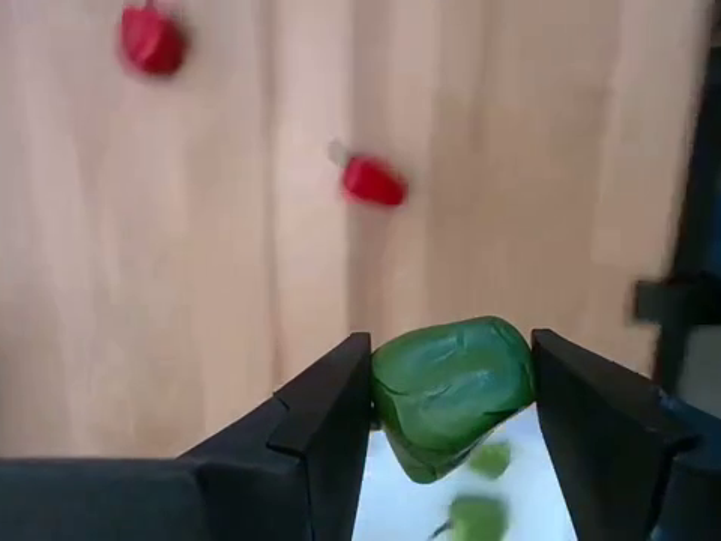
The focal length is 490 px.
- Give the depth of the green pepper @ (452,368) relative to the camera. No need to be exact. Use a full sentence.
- The green pepper @ (452,368) sits 94mm from the camera.
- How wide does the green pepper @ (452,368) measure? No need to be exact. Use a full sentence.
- A grasp on the green pepper @ (452,368) requires a jaw opening of about 33mm.
